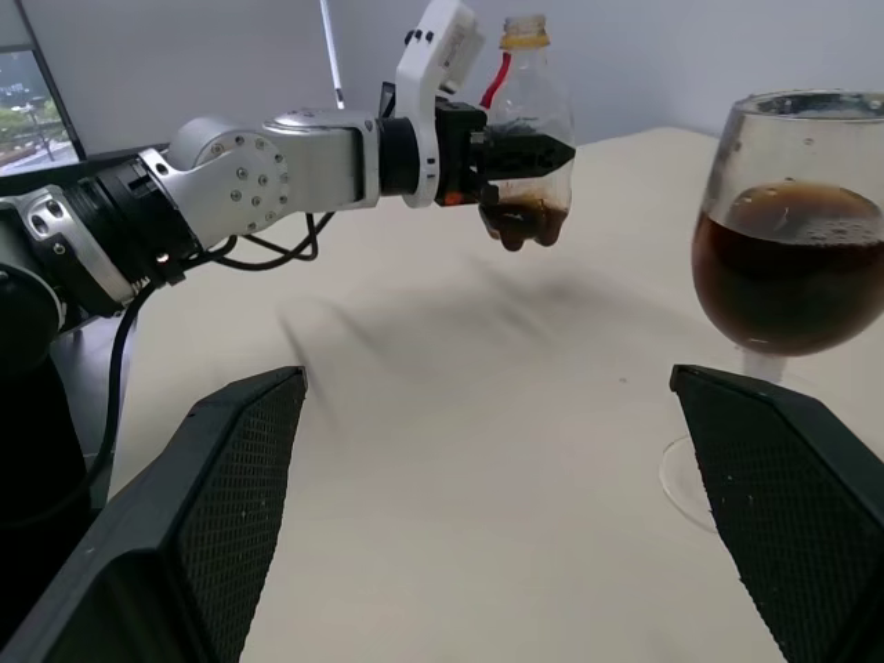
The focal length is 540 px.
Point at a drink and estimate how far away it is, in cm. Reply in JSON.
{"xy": [517, 220], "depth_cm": 40.5}
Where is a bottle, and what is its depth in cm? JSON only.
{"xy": [522, 95], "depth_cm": 36.3}
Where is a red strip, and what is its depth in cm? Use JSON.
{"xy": [507, 58], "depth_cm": 36.4}
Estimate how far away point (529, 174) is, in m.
0.377
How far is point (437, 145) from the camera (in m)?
0.349
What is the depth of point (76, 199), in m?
0.278
